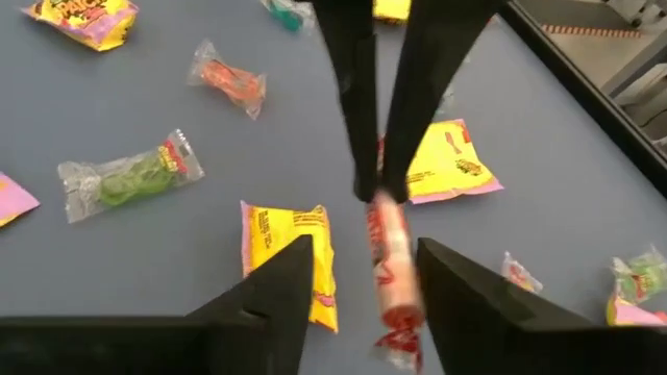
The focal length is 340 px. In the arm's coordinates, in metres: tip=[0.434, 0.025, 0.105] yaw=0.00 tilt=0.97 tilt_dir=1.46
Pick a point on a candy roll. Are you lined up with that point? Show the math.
Candy roll: pixel (391, 281)
Where the gripper would land, going straight down: (368, 246)
Error right in the image: about 0.002 m
Error up in the image: about -0.016 m
Image right, in the arm's axes = (cos(yaw), sin(yaw)) = (cos(0.00), sin(0.00)) = (1.000, 0.000)
Image up, in the arm's axes = (-sin(yaw), cos(yaw)) = (0.000, 1.000)
Move = error right * image right + error up * image up = 0.002 * (1.000, 0.000) + (-0.016) * (0.000, 1.000) = (0.002, -0.016) m
Target = tip + move = (0.434, 0.025) + (0.002, -0.016) = (0.436, 0.009) m
Distance to move = sqrt(0.002^2 + (-0.016)^2) = 0.016 m
Lined up (within 0.02 m)? 0.016 < 0.02, so yes
